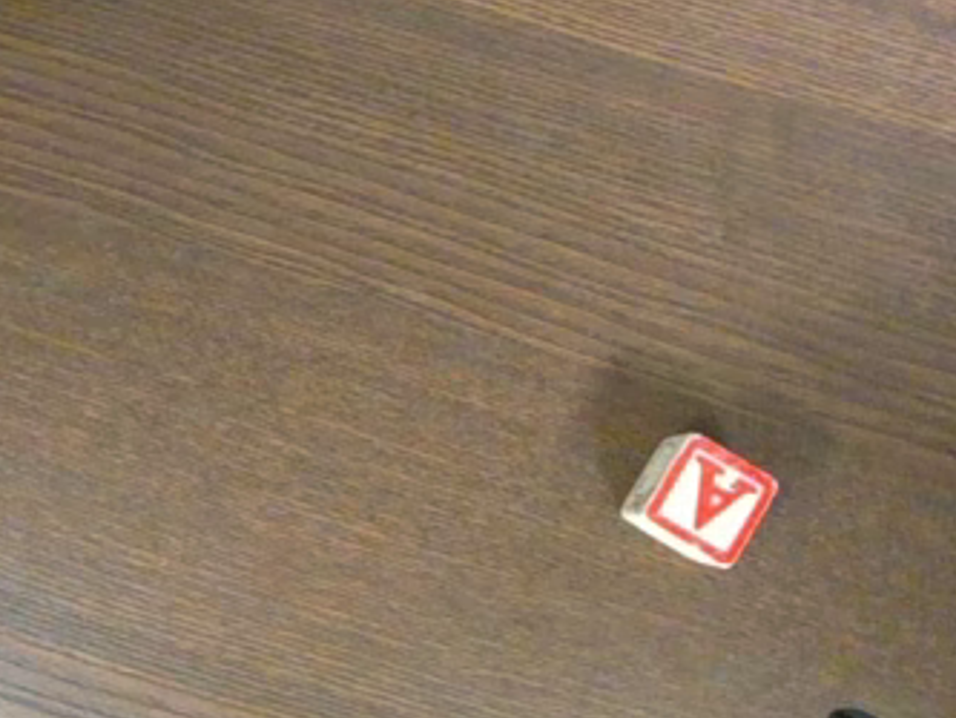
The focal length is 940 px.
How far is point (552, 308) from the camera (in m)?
0.308
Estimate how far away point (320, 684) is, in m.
0.304
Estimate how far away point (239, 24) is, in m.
0.320
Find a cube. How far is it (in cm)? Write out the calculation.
Pixel: (699, 498)
Opposite edges: (647, 468), (754, 530)
Size in the image = sqrt((754 - 647)**2 + (530 - 468)**2) = 124 px
True size ~ 3.5 cm
Distance from the camera = focal length * true size / size in the image = 940 * 3.5 / 124 = 26.5 cm
